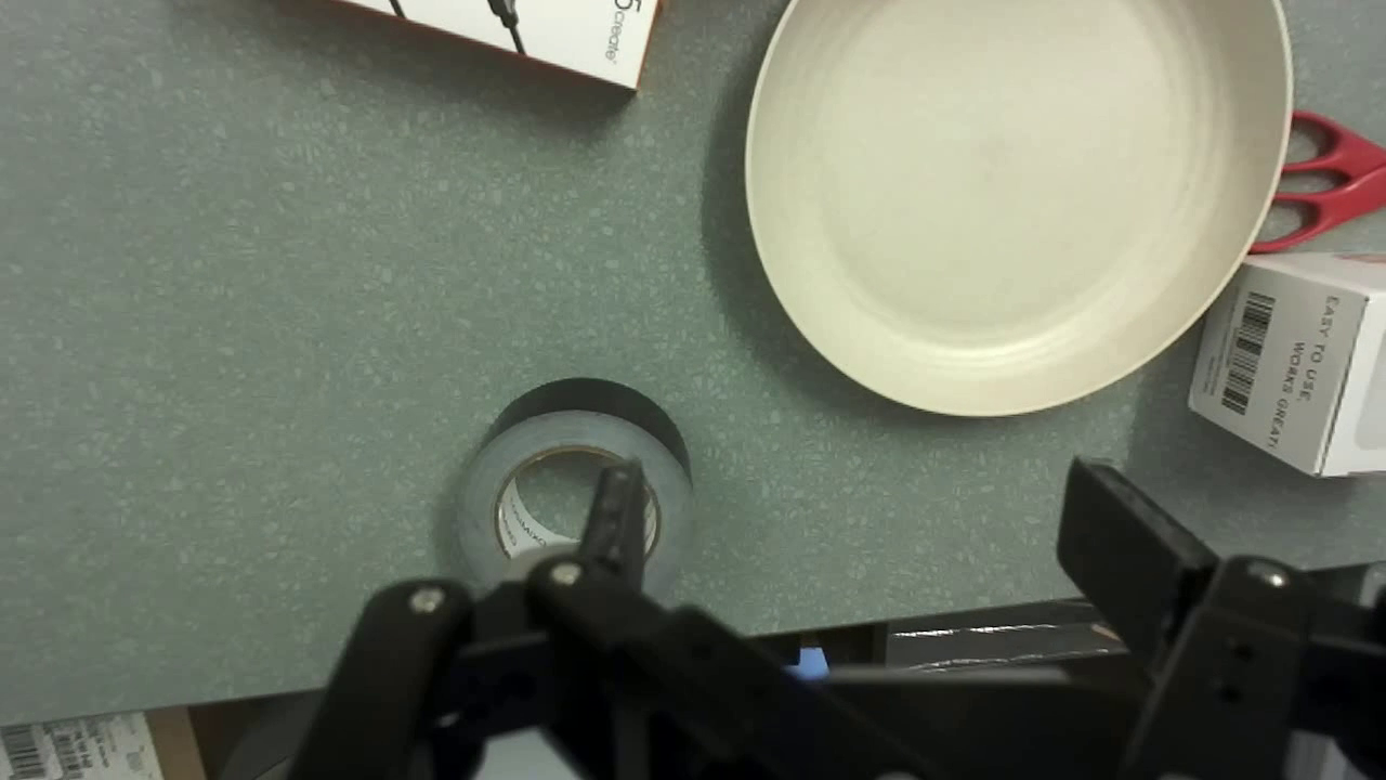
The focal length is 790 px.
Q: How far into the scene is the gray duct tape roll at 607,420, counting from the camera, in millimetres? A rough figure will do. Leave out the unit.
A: 367
